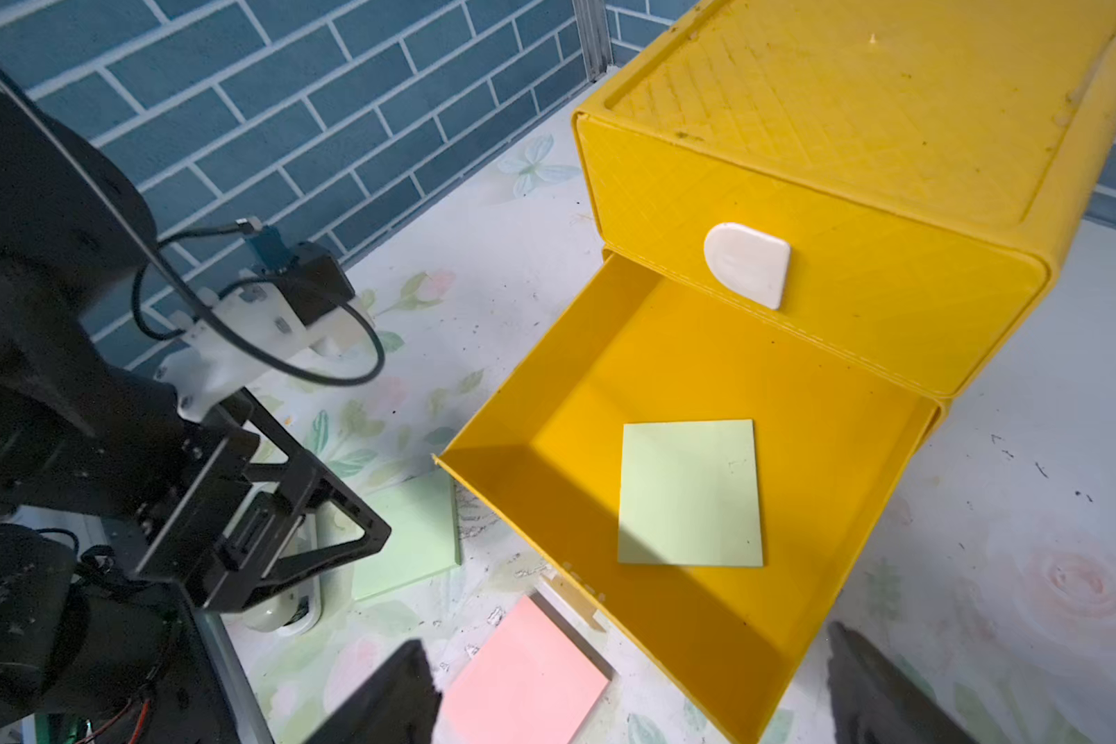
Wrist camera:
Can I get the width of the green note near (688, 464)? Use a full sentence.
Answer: The width across the green note near (688, 464) works out to 7.6 centimeters.
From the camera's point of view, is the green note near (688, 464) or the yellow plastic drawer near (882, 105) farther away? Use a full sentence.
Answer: Of the yellow plastic drawer near (882, 105) and the green note near (688, 464), the more remote from the camera is the green note.
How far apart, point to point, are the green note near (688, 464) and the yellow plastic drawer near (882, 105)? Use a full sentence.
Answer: Measured in 3D, the distance from the green note near (688, 464) to the yellow plastic drawer near (882, 105) is 18.1 centimeters.
